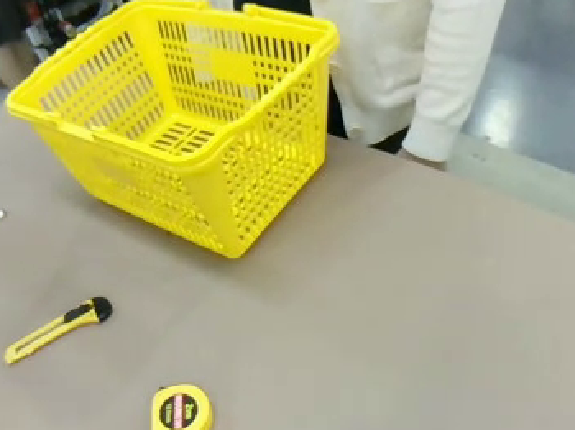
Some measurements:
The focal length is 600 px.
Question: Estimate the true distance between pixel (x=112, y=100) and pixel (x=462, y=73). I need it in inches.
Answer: approx. 18.5 inches

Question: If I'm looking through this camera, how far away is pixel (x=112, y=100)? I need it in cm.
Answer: approx. 80.6 centimeters

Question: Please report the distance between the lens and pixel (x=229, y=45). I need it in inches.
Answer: approx. 29.2 inches

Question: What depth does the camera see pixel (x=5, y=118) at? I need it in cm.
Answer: approx. 103.8 centimeters

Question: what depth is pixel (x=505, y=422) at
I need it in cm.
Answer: approx. 48.7 centimeters

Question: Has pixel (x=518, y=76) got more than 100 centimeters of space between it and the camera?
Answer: yes

